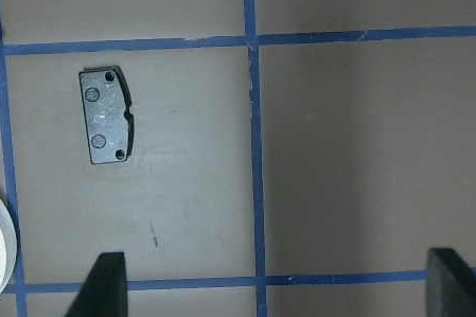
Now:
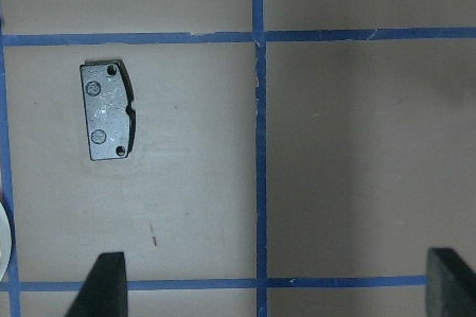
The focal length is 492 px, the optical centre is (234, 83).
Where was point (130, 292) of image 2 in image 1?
[131, 291]
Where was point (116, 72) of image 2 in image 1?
[113, 78]
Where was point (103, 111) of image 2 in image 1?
[102, 117]
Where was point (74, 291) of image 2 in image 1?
[76, 291]
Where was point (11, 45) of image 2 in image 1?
[12, 54]
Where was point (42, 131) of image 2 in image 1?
[44, 137]
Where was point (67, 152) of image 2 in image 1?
[68, 156]
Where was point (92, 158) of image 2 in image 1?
[93, 162]
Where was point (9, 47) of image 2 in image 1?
[10, 56]
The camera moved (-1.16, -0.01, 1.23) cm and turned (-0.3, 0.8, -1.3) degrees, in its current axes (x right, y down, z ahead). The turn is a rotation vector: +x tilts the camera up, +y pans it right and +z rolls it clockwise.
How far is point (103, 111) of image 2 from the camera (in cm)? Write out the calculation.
Same point in image 1: (102, 117)
Lens distortion: small
Corrected for the turn = (102, 117) rotated by (0.3, -0.8, 1.3) degrees = (94, 111)
Disparity in x = 94 - 103 = -9 px, too small to triangulate
Depth ≈ 44.7 cm
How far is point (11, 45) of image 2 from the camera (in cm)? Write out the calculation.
Same point in image 1: (12, 54)
Lens distortion: small
Corrected for the turn = (12, 54) rotated by (0.3, -0.8, 1.3) degrees = (4, 46)
Disparity in x = 4 - 11 = -7 px, too small to triangulate
Depth ≈ 44.9 cm
